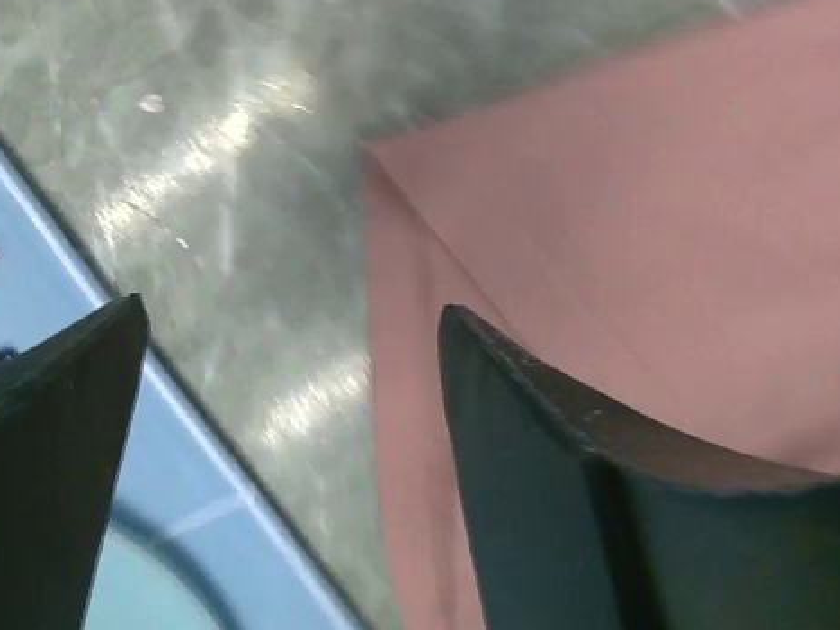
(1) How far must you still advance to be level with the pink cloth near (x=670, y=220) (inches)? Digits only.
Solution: 3.3
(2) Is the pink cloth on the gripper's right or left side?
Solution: right
